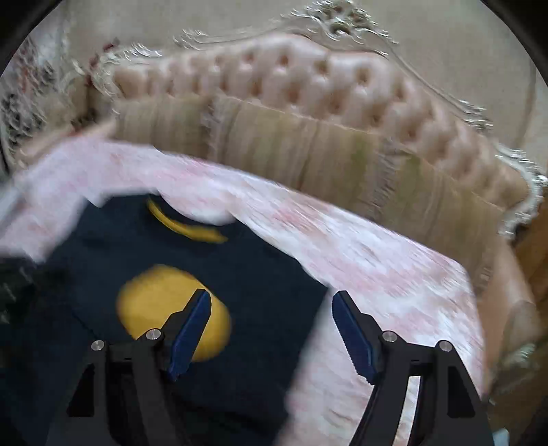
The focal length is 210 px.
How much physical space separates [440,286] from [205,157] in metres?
0.70

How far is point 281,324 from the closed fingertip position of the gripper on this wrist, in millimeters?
46

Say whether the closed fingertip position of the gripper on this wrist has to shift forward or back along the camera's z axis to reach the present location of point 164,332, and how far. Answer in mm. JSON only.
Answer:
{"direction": "back", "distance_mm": 56}

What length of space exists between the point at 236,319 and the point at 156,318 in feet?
0.22

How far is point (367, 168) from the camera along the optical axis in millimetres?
499

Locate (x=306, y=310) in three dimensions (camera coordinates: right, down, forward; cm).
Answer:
(3.1, 6.3, 17.4)

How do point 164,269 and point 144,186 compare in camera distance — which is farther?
point 144,186

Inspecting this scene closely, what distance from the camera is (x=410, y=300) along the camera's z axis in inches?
8.97

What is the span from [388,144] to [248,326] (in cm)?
58.7

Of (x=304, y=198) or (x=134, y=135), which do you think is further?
(x=134, y=135)

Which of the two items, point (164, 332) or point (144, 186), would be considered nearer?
point (164, 332)

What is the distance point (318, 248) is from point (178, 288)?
17.3cm

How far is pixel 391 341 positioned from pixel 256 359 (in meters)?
0.10

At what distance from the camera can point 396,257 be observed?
275mm

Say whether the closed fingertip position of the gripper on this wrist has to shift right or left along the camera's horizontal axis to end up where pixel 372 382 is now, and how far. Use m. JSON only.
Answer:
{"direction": "right", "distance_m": 0.037}

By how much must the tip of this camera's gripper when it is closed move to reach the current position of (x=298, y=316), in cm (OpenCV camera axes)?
(2.2, 3.0, 3.9)

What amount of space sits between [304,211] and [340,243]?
0.07 metres

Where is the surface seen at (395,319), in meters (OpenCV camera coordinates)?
(0.149, 0.098, 0.207)

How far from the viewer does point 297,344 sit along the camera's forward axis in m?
0.15

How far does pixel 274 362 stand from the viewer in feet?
0.45

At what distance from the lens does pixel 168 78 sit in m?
0.64

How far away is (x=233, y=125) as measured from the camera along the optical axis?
53.4 centimetres

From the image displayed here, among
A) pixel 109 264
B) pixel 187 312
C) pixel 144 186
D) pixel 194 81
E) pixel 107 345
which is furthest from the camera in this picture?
pixel 194 81

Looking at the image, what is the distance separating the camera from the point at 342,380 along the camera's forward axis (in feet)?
0.52

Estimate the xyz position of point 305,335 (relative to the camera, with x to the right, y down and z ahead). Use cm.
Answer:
(2.9, 8.1, 16.0)

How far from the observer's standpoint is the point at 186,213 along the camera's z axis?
27.2 centimetres

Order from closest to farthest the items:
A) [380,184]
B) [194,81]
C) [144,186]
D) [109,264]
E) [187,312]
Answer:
[187,312] → [109,264] → [144,186] → [380,184] → [194,81]
